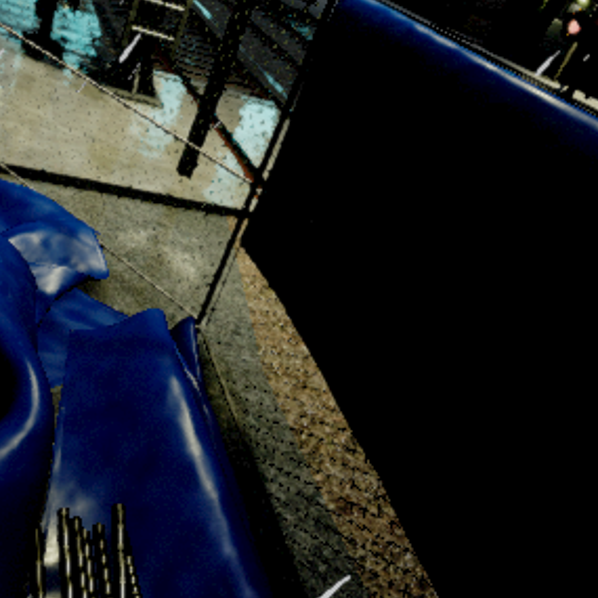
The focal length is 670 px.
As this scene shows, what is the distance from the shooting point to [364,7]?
4.17 meters

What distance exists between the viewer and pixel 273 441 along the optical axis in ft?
17.7

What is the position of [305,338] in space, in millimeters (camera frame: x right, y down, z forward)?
(20, 231, 4264)

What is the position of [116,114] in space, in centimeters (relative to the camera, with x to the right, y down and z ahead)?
(-273, -276, 952)

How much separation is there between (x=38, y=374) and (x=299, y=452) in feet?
7.35

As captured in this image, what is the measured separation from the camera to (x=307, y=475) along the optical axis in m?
5.27

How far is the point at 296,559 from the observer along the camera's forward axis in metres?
4.59

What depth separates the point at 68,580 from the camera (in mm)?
3475

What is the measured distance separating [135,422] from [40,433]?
0.84 m

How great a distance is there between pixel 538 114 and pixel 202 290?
4.38m

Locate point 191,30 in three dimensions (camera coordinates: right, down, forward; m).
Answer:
(-2.95, -7.41, 17.56)

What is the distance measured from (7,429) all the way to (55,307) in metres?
2.01

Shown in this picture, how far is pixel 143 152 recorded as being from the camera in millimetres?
8736

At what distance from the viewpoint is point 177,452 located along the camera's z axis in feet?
14.2

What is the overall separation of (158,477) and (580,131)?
3.04 metres

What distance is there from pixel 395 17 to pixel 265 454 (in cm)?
323

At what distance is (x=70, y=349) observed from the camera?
16.8 feet

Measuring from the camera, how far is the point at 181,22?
32.1 ft
